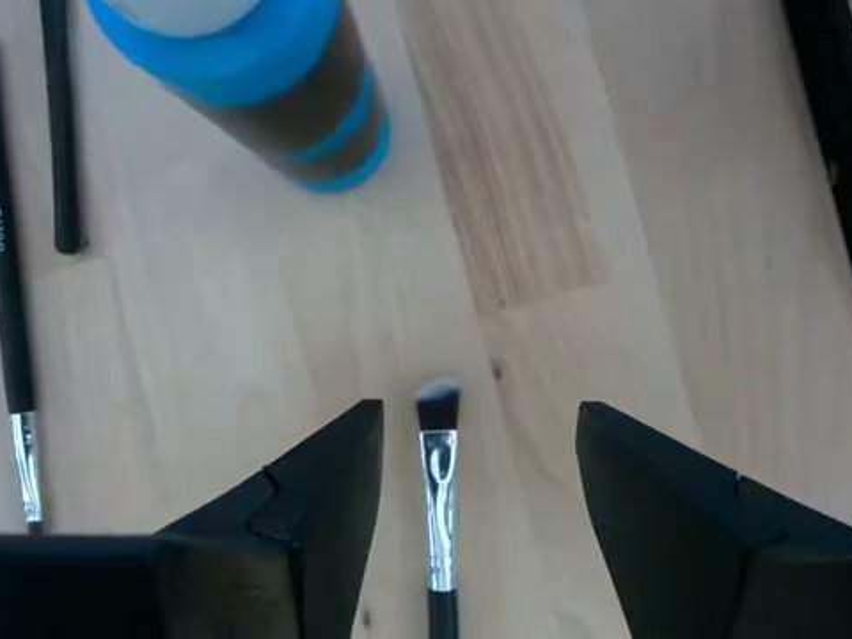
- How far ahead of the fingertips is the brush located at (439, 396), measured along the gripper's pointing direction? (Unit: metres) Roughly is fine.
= 0.04
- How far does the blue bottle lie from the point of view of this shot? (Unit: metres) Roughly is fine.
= 0.08
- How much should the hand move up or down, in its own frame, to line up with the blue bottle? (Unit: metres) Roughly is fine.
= up 0.06
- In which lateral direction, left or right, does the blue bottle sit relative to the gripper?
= left
